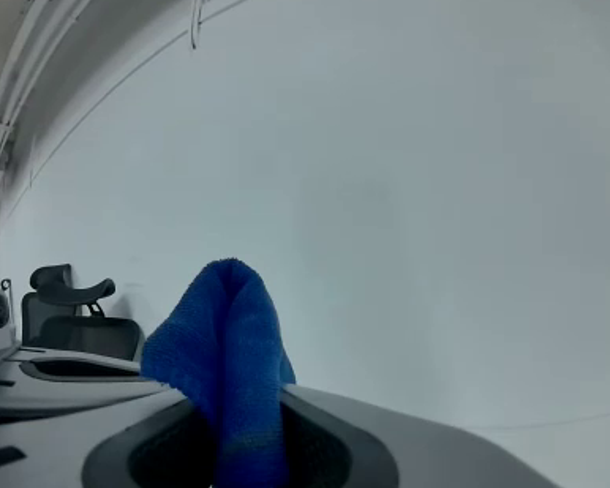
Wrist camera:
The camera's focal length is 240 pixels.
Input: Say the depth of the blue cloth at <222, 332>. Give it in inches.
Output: Maybe 3.7 inches.
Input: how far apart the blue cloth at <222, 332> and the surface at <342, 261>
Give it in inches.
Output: About 18.4 inches apart.
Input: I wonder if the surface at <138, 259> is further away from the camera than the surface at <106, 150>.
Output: No
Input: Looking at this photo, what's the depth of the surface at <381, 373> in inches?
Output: 19.4 inches or so.
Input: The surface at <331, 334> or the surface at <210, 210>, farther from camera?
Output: The surface at <210, 210> is deeper.
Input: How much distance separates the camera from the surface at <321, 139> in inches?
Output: Roughly 22.8 inches.
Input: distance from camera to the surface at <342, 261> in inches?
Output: I'd estimate 21.5 inches.
